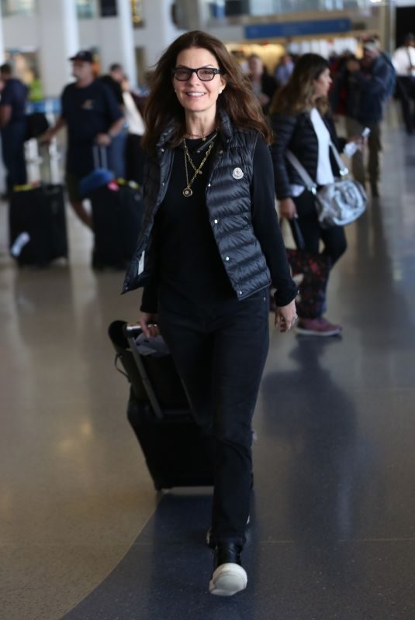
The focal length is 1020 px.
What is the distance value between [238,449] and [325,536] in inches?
24.2

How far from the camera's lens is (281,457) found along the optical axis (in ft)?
14.8

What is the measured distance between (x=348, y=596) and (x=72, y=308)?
484 centimetres

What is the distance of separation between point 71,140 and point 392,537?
22.5ft

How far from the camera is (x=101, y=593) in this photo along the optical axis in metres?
3.40

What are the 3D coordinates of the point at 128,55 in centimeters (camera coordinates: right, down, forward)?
(-357, -1150, 4594)

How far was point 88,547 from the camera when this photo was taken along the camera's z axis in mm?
3766

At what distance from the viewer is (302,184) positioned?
633 cm

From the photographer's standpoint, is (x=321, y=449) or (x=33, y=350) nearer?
(x=321, y=449)

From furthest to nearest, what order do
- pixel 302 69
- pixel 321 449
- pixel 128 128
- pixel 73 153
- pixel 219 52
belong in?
pixel 128 128
pixel 73 153
pixel 302 69
pixel 321 449
pixel 219 52

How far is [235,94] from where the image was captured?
132 inches

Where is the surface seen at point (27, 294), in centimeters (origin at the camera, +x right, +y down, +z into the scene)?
(-150, -13, 847)

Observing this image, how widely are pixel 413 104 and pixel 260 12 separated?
35.7m

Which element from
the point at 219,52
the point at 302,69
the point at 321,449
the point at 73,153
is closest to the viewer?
the point at 219,52

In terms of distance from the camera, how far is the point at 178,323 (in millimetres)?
3377

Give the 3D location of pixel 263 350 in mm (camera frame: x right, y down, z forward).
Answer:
(187, 136, 3404)

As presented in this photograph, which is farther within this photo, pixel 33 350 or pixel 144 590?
pixel 33 350

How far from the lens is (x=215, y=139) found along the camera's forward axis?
3.33 m

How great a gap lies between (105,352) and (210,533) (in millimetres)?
3199

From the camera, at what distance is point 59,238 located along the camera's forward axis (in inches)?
380

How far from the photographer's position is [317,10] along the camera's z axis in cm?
5844

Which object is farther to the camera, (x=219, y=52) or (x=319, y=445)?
(x=319, y=445)

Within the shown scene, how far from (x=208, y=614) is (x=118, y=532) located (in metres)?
0.76
